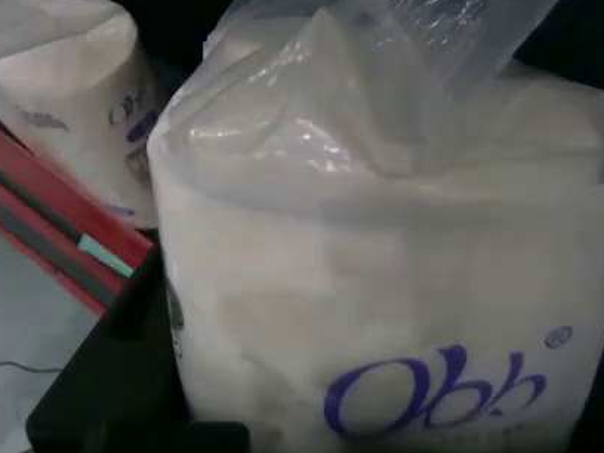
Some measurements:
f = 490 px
Operator: Range to the spot at pixel (30, 89), in millimetres?
Robot: 246 mm
Operator: The spot at pixel (68, 43) — depth, in millimetres?
Robot: 245 mm
Operator: Find the real distance, not the image one, between the spot at pixel (24, 321) and the spot at pixel (120, 33). In millimetres, please.
Robot: 1267 mm
Operator: Tell me how far into the scene the spot at pixel (15, 12) sits, measured from the camera. In millimetres, please.
Robot: 251 mm
